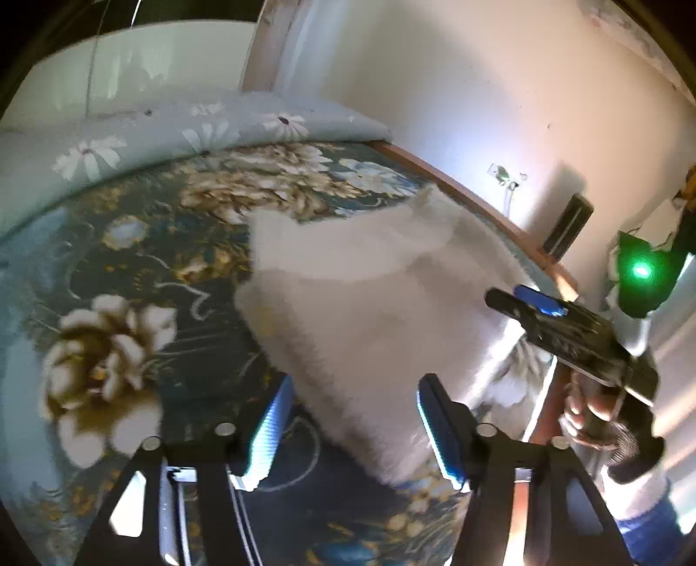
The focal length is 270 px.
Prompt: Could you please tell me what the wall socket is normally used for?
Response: It is normally used to supply electrical power to devices that are plugged into it.

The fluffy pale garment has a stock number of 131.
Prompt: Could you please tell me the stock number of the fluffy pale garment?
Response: The stock number of the fluffy pale garment is 131.

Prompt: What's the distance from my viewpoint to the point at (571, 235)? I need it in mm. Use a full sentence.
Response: From the viewpoint of this photo, the point at (571, 235) is 978 millimeters away.

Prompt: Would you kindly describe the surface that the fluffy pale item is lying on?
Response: It is lying on a dark blue fabric with a large floral pattern, which looks like bedding.

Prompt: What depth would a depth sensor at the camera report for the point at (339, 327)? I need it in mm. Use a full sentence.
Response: The camera's distance to the point at (339, 327) comes out to 162 millimeters.

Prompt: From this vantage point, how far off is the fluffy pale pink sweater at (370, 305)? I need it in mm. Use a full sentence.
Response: The fluffy pale pink sweater at (370, 305) appears at a camera distance of 191 millimeters.

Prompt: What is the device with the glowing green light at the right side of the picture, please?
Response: Another gripper, held by a hand

